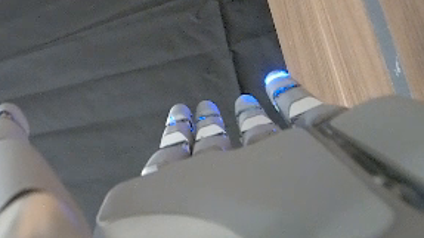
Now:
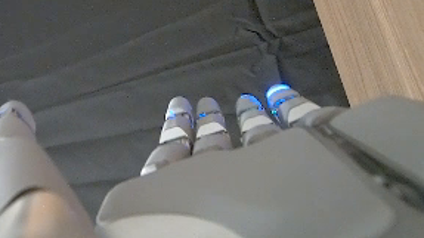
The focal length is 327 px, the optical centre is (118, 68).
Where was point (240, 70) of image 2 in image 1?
[186, 16]
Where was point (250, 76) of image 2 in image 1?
[195, 21]
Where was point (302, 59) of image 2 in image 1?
[241, 4]
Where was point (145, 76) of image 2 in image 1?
[95, 25]
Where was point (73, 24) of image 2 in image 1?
out of view
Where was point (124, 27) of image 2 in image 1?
out of view
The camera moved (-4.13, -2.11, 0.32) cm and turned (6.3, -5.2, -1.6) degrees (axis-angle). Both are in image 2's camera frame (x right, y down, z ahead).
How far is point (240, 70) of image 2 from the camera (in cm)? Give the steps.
Match in image 1: (186, 16)
Lens distortion: small, but non-square pixels can throw off triangulation
Depth by eye ≈ 60.9 cm
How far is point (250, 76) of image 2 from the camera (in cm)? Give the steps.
Match in image 1: (195, 21)
Lens distortion: small, but non-square pixels can throw off triangulation
Depth by eye ≈ 59.9 cm
